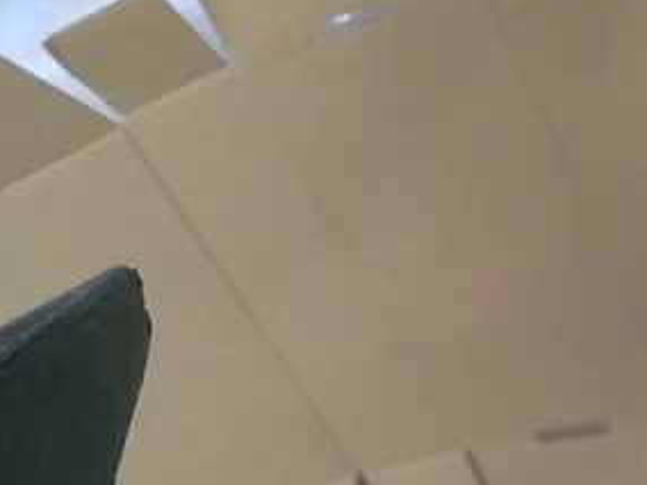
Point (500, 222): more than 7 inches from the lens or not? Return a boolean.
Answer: True
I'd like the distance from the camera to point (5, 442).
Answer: 10.5 centimeters.
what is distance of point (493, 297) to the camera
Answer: 30.3 centimeters.
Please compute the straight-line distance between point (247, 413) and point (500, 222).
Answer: 13.2 centimeters.
